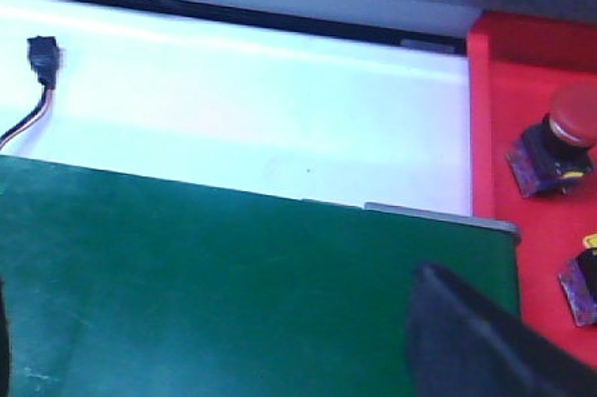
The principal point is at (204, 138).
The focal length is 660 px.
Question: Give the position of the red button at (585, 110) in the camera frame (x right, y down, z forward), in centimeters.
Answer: (20.7, -1.6, 36.1)

